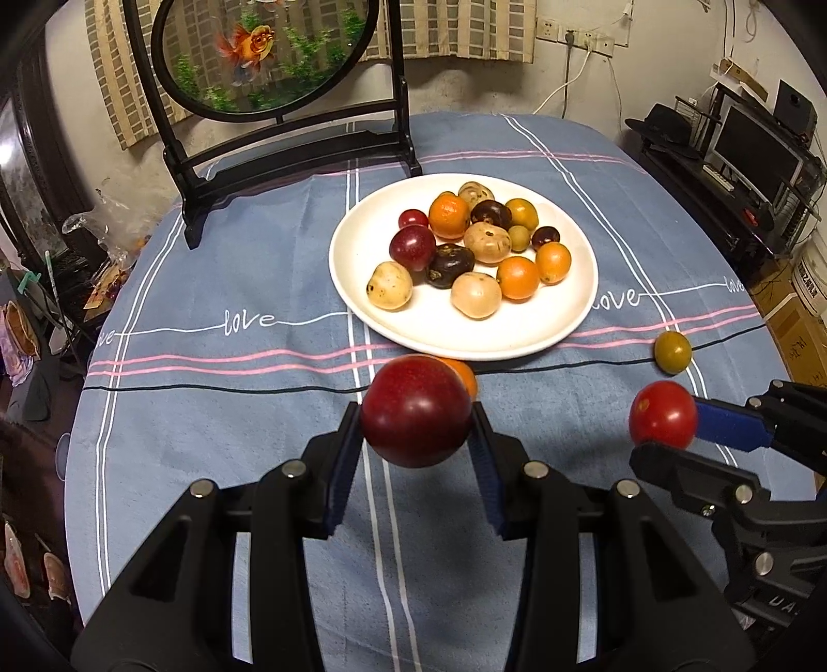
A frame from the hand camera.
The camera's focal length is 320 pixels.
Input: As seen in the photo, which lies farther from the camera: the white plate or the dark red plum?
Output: white plate
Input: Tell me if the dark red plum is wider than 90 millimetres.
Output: No.
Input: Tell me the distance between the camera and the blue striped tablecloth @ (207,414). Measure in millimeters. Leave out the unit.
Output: 226
